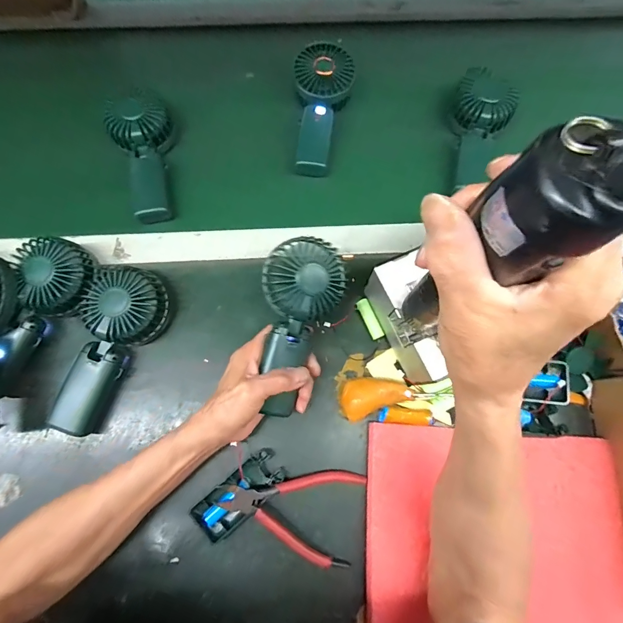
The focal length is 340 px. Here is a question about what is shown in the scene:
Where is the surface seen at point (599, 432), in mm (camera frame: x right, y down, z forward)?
(318, 134, 376)

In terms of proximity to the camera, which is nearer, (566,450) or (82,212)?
(566,450)

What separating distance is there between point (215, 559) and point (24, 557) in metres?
0.161

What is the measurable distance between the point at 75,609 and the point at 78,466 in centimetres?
12.6

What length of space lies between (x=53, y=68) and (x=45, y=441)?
96.2 cm

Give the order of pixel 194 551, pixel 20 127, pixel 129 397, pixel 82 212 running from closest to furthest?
pixel 194 551, pixel 129 397, pixel 20 127, pixel 82 212

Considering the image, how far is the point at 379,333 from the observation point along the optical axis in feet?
1.303

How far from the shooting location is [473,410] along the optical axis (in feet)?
0.652

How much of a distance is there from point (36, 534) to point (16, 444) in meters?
0.116

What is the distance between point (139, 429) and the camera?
1.228ft

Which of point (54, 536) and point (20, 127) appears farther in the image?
point (20, 127)

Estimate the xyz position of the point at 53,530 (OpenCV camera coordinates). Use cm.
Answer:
(-22.3, 19.0, 29.6)

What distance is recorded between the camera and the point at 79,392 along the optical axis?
0.359 metres

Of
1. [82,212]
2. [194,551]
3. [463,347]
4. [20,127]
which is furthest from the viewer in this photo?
[82,212]

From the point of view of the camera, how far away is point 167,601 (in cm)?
36.6

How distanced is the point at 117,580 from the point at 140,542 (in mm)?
35

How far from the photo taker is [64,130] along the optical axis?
0.989m

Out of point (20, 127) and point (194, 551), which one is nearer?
point (194, 551)

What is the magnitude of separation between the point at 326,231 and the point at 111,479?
1.146 ft

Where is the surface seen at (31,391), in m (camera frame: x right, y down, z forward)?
(-0.315, 0.091, 0.384)

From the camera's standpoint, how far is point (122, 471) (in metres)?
0.315

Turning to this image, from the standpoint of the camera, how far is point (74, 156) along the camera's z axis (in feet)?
3.522

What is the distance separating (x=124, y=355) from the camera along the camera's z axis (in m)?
0.383
